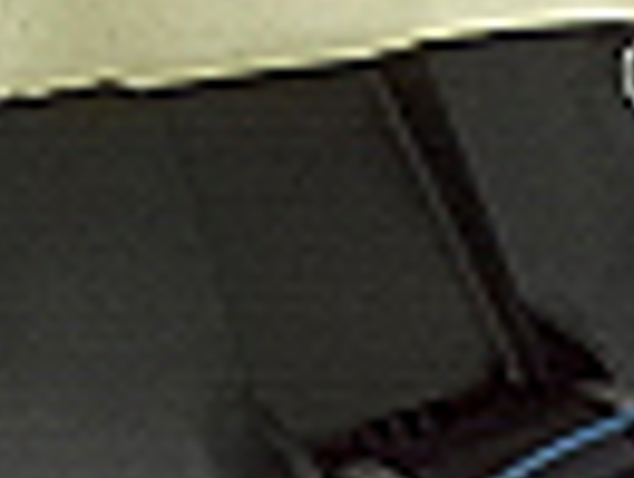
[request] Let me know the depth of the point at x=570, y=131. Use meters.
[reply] 0.624
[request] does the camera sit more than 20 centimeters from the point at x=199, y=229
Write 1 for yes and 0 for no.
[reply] 1
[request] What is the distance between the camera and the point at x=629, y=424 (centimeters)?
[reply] 44.0
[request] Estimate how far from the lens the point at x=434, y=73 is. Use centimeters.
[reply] 59.6
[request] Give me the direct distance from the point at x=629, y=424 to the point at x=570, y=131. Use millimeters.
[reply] 248
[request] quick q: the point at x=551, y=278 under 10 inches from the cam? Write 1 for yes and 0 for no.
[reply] 0
